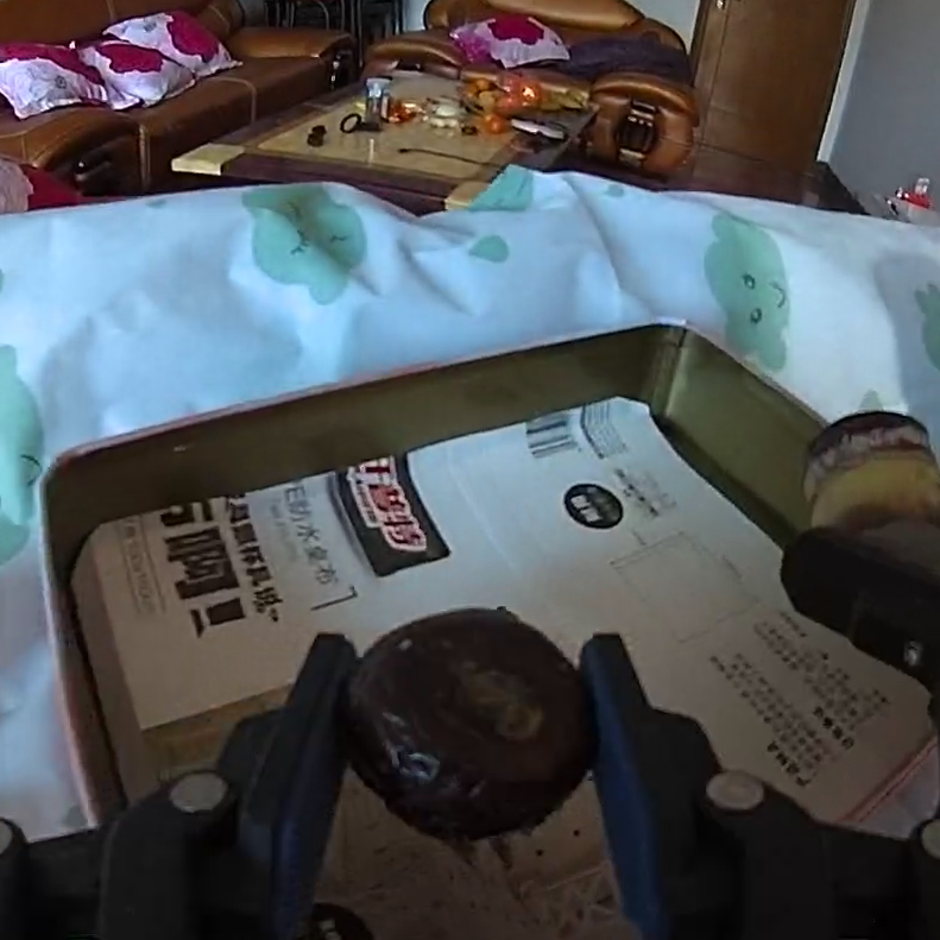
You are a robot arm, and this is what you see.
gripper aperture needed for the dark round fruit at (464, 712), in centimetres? The dark round fruit at (464, 712): about 3.4 cm.
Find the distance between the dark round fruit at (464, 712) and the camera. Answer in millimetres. Somewhere near 94 mm.
